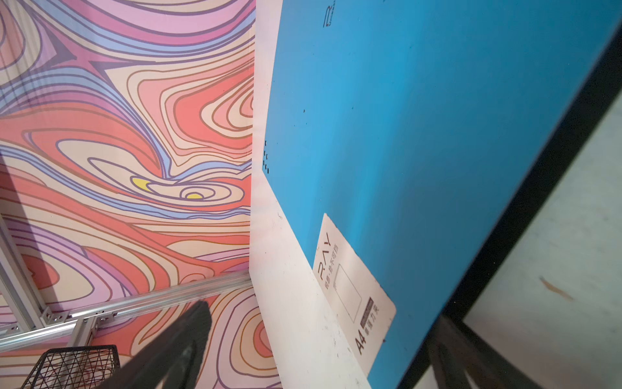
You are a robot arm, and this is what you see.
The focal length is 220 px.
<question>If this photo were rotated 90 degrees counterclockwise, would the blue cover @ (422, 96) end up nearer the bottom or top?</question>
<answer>top</answer>
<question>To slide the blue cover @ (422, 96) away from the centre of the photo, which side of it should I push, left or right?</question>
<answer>left</answer>
